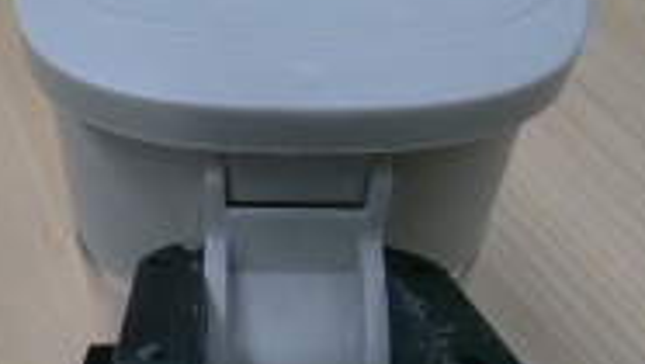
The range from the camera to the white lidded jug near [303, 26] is 9.0 cm.
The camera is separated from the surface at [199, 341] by 7.8 cm.
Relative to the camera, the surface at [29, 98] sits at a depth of 25.1 cm.
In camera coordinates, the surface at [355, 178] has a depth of 9.2 cm.
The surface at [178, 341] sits 7.5 cm from the camera.
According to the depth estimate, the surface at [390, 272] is 9.4 cm from the camera.
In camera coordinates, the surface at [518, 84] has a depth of 8.7 cm.
